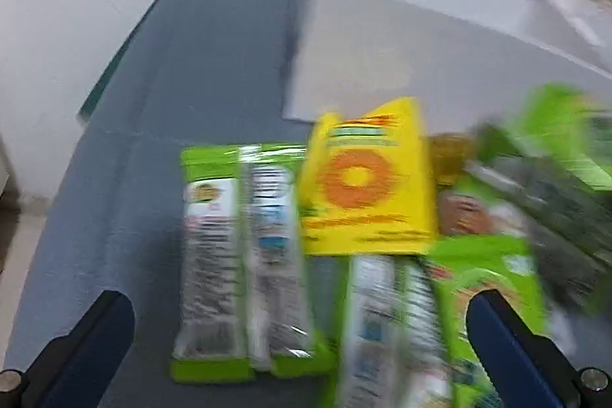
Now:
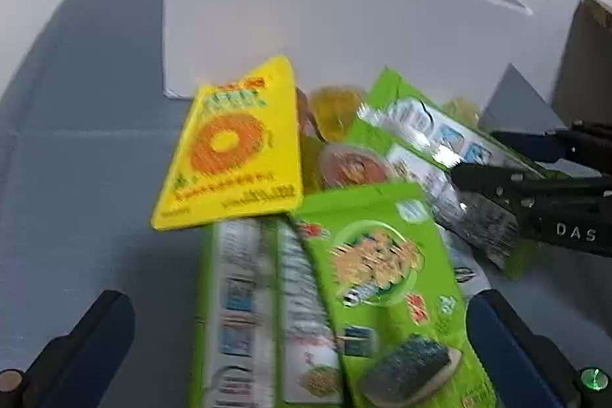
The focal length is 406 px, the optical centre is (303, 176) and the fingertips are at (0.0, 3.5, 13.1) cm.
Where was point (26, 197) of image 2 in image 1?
[144, 203]
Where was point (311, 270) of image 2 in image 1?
[436, 309]
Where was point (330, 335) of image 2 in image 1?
[445, 367]
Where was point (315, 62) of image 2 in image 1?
[432, 105]
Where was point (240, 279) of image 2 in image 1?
[374, 311]
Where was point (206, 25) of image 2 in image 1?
[343, 60]
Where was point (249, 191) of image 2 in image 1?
[381, 230]
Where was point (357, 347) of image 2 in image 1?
[466, 379]
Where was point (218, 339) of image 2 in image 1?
[350, 363]
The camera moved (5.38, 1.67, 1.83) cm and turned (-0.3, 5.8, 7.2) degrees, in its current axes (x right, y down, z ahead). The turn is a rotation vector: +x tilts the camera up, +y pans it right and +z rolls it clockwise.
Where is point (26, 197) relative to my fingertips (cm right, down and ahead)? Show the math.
Match in image 1: (144, 203)
Lens distortion: too large to triangulate
Estimated depth ≈ 20.8 cm
Right of the camera ≈ -17.1 cm
Down from the camera ≈ 1.3 cm
Offset = (right, down, depth) - fingertips = (-17.1, 1.3, 20.8) - (0.0, 3.5, 13.1) = (-17.1, -2.2, 7.7) cm
Between the fingers? no
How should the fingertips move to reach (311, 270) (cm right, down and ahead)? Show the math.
Match in image 1: (436, 309)
Lens distortion: too large to triangulate
Estimated depth ≈ 19.7 cm
Right of the camera = (x - centre x) × depth / focal length = (311 - 303) × 19.7 / 406 = 0.4 cm
Down from the camera = (y - centre y) × depth / focal length = (270 - 176) × 19.7 / 406 = 4.6 cm
Offset = (right, down, depth) - fingertips = (0.4, 4.6, 19.7) - (0.0, 3.5, 13.1) = (0.4, 1.1, 6.6) cm
Between the fingers? no
